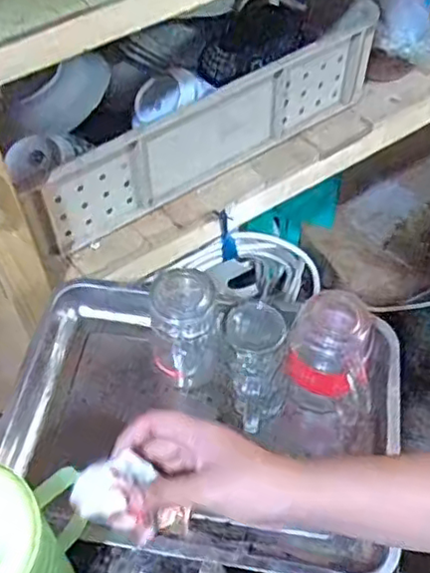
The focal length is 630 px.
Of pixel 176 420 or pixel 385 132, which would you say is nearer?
pixel 176 420

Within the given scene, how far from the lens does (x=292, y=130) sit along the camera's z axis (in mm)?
961

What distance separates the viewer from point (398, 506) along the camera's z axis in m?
0.404

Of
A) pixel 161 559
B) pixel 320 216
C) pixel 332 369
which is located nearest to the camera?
pixel 161 559

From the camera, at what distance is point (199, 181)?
89.9 centimetres

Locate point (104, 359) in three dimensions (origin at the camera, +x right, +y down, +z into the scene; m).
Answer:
(-0.123, 0.081, 0.695)

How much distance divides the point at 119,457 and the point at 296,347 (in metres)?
0.251

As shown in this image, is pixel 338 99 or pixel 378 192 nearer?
pixel 338 99

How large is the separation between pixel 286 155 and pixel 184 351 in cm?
43.7

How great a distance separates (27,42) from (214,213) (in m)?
0.372

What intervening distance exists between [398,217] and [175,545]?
1.186 metres

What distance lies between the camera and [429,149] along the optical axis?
65.26 inches

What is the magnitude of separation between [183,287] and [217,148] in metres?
0.321

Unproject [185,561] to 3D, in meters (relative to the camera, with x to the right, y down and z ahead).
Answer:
(-0.025, 0.237, 0.534)

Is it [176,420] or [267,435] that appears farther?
[267,435]

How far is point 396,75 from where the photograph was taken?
1.051 m

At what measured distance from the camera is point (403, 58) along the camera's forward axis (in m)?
1.053

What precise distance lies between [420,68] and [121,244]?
58.5cm

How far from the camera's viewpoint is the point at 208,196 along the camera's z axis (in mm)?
903

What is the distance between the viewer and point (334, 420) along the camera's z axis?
0.647 m

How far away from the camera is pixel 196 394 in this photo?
26.72 inches

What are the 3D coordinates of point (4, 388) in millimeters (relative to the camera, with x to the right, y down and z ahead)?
(-291, 141, 857)

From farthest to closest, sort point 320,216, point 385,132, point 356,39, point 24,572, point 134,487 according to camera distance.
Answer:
point 320,216 → point 385,132 → point 356,39 → point 134,487 → point 24,572
